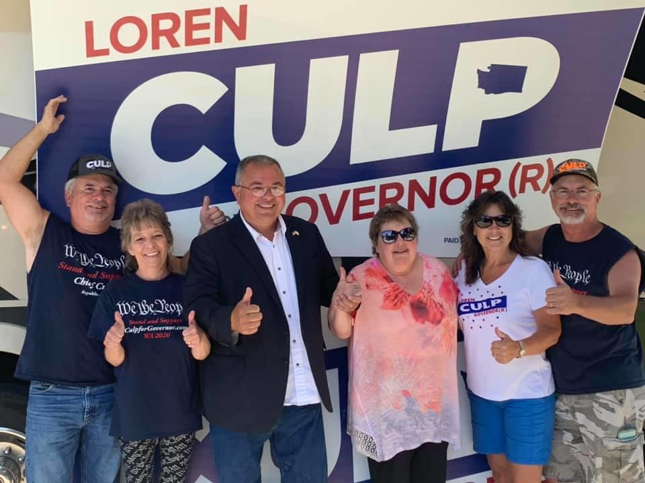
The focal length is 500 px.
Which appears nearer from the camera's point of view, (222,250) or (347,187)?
(222,250)

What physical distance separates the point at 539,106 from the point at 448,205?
71 cm

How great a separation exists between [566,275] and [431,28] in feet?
4.51

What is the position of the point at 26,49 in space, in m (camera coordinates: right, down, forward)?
(-1.41, -0.92, 2.36)

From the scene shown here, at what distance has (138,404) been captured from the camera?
203 centimetres

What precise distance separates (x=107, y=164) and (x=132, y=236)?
448 mm

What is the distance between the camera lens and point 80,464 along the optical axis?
2.31 m

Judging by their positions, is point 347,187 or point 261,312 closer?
point 261,312

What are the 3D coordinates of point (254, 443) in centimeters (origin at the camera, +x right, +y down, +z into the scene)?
(-28, 82, 203)

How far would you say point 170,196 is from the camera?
8.11 ft

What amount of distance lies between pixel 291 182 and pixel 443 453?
4.73 ft

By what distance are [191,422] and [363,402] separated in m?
0.73

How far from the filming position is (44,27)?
2.29 metres

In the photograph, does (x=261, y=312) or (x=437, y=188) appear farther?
(x=437, y=188)

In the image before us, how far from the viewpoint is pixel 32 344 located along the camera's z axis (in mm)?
2143

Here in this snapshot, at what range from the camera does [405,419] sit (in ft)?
6.77

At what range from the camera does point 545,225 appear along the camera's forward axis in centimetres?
270

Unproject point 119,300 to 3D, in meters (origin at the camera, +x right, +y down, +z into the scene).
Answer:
(-0.84, 0.25, 2.06)

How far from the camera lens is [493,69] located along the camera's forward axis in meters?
2.58

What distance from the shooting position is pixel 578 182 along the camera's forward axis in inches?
87.4

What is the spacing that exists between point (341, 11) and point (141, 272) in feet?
5.17
